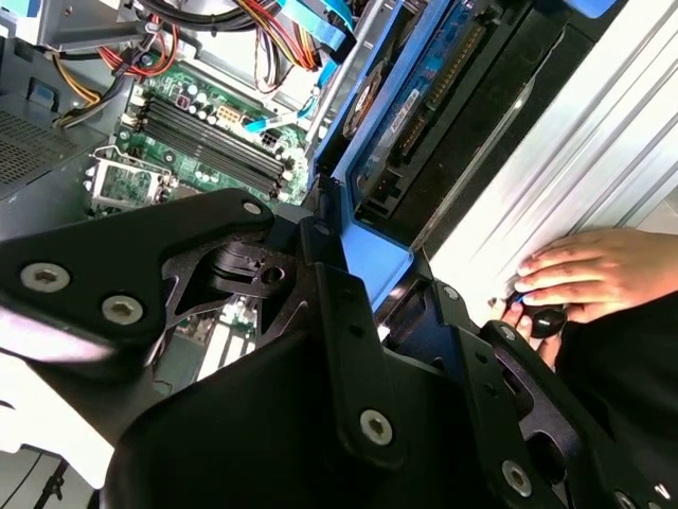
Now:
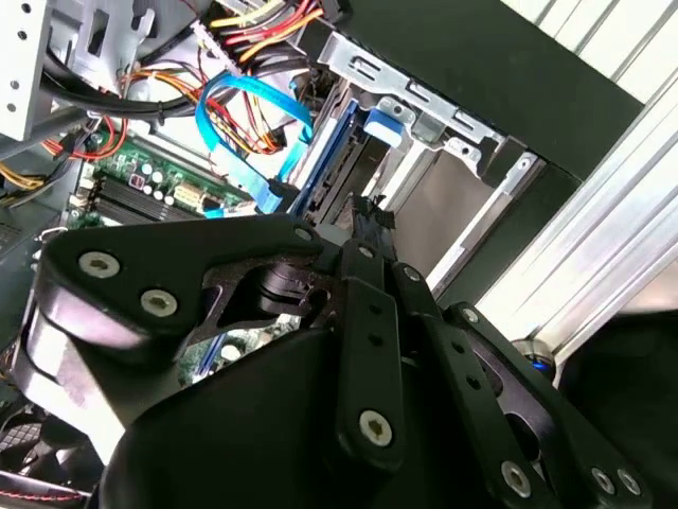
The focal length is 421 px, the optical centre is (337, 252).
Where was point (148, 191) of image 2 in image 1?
[193, 111]
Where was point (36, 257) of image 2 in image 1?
[88, 173]
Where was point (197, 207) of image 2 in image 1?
[236, 127]
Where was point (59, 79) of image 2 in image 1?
out of view
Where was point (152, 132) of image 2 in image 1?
[196, 57]
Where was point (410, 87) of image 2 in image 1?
out of view
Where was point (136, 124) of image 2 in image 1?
[184, 47]
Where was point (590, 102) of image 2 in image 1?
out of view
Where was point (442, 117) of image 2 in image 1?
out of view
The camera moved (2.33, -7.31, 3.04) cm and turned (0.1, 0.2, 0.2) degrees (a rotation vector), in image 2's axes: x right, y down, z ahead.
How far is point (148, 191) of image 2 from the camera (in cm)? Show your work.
Same point in image 1: (193, 111)
Lens distortion: small
Corrected for the turn = (193, 111) rotated by (-0.1, -0.2, -0.2) degrees = (191, 112)
Disparity in y = 112 - 191 = -79 px
Pixels from centre = 112 - 252 = -140 px
Depth = (focal length * move down - pixels from centre * move ahead) / disparity = (421 * (-7.31) - (-140) * 3.04) / (-79) = (-3077.51 - (-425.6)) / (-79) = -2651.91 / (-79) = 33.6 cm
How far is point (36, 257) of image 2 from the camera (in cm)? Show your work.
Same point in image 1: (88, 173)
Lens distortion: small
Corrected for the turn = (88, 173) rotated by (-0.1, -0.2, -0.2) degrees = (86, 174)
Disparity in y = 174 - 257 = -83 px
Pixels from centre = 174 - 252 = -78 px
Depth = (focal length * move down - pixels from centre * move ahead) / disparity = (421 * (-7.31) - (-78) * 3.04) / (-83) = (-3077.51 - (-237.12)) / (-83) = -2840.39 / (-83) = 34.2 cm
